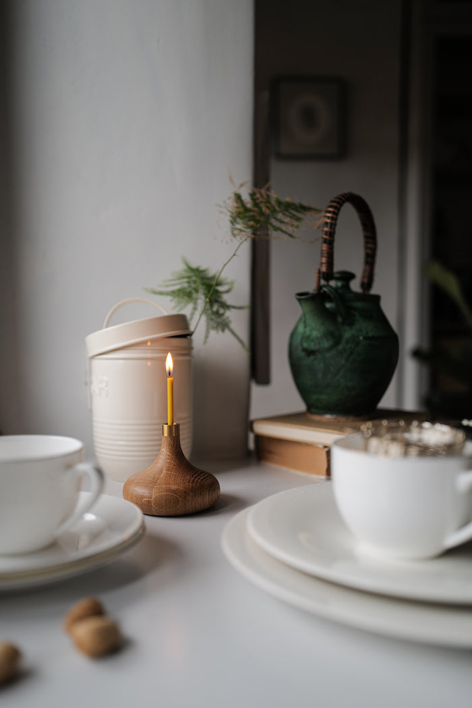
Compute the norm of the vector from the thin beeswax taper candle at 170,389 to the white ceramic canister at 138,388.
Roughly 10.3 cm
what length is the green ceramic teapot at 342,330
Roughly 26.3 cm
How wide is the thin beeswax taper candle at 170,389, for grasping purposes?
Roughly 0.6 cm
Which is physically bigger? the thin beeswax taper candle at 170,389 or the white ceramic canister at 138,388
The white ceramic canister
Report the longest visible dimension of the canister lid at 136,333.
Roughly 11.3 cm
I'd like to know the width of the white ceramic canister at 138,388.
Roughly 11.3 cm
